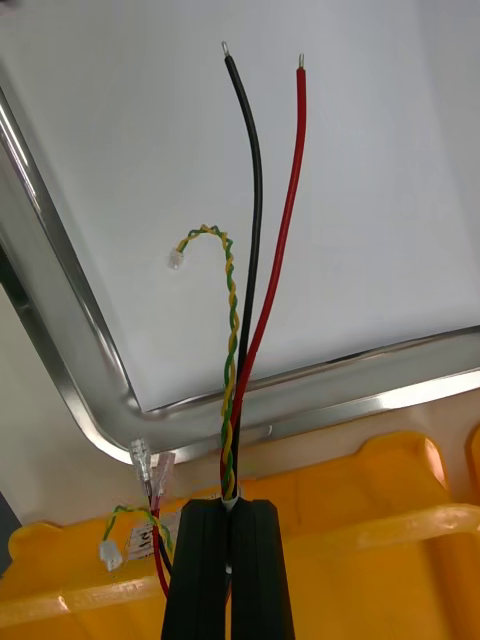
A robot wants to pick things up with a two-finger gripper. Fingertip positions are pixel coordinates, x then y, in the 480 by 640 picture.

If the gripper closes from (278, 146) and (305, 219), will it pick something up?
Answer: No

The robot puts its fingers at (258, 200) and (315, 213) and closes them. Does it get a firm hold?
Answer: Yes

